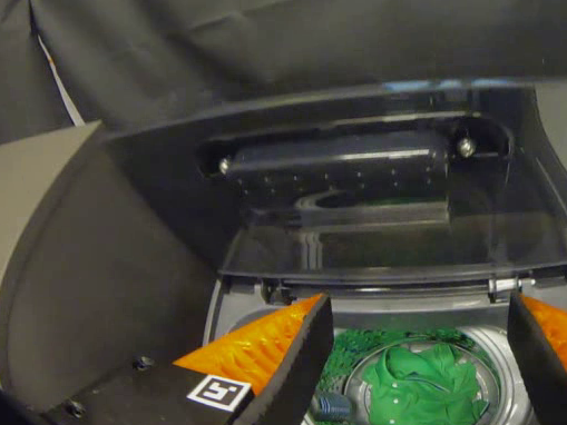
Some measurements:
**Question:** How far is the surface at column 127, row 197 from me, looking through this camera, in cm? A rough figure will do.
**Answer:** ~33 cm

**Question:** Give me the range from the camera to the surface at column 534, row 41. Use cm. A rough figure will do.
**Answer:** ~53 cm

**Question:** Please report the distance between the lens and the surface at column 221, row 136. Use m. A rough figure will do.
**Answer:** ~0.23 m

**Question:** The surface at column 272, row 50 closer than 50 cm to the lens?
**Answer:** nope

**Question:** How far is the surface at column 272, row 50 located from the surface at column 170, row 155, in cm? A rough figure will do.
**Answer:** ~59 cm

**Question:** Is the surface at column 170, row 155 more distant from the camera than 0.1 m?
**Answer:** yep

